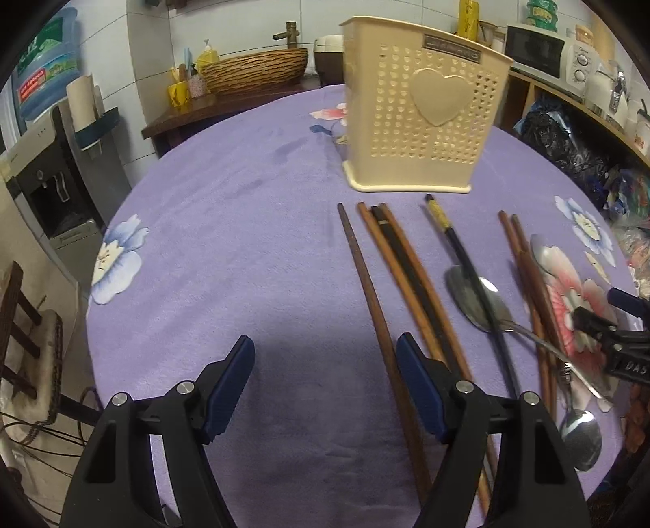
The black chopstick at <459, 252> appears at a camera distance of 15.6 centimeters.
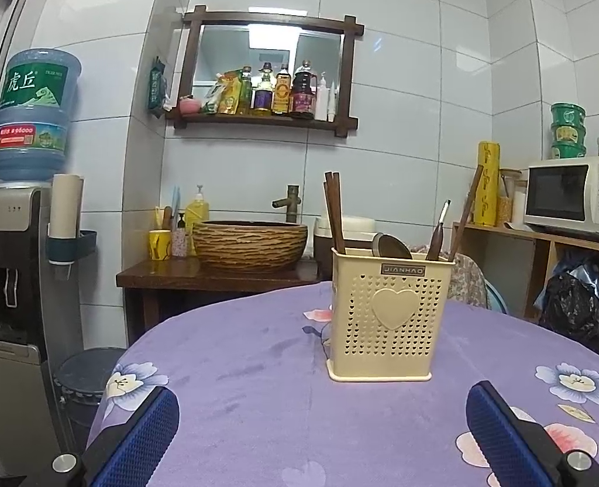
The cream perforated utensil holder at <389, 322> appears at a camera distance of 39.7 centimeters.
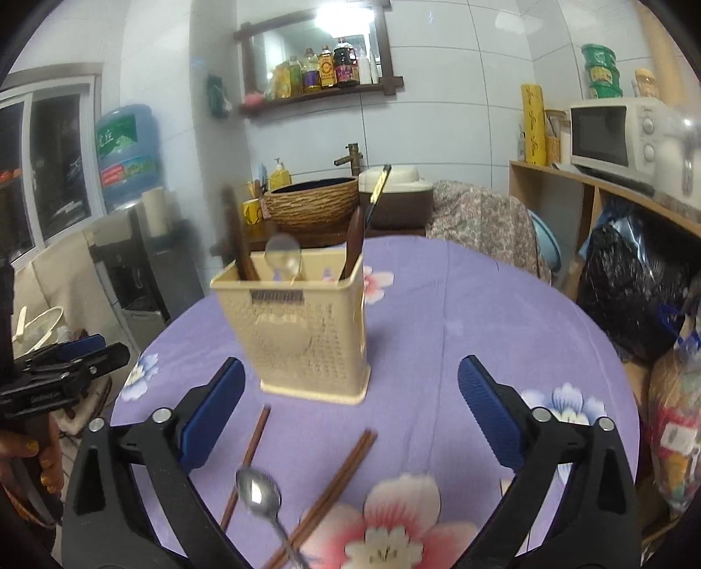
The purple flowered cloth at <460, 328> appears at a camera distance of 36.0 centimeters.
